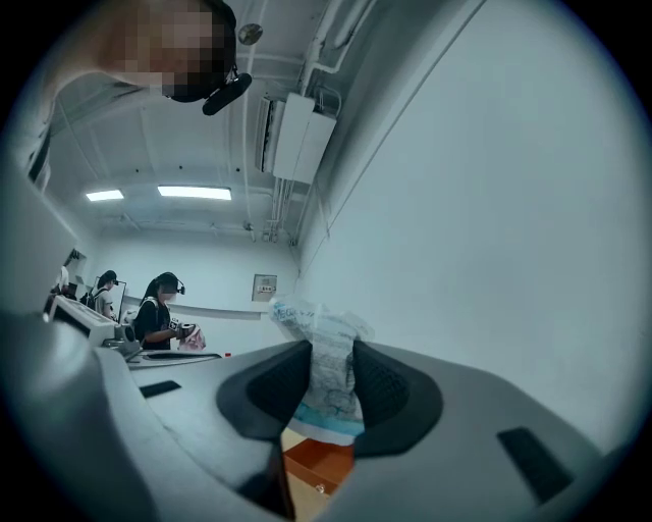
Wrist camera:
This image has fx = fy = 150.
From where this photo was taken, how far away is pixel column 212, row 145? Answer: approximately 5.3 ft
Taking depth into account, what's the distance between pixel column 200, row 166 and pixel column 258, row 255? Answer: approximately 6.7 ft
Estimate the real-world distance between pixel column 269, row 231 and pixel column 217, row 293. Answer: approximately 5.4 ft
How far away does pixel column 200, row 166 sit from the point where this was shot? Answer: approximately 6.1 ft
